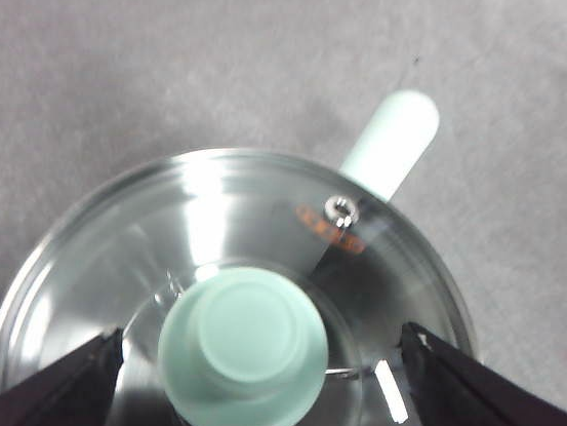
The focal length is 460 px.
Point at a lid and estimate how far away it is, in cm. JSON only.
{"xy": [190, 217], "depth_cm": 18.0}
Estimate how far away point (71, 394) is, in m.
0.10
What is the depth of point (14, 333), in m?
0.15
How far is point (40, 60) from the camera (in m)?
0.37
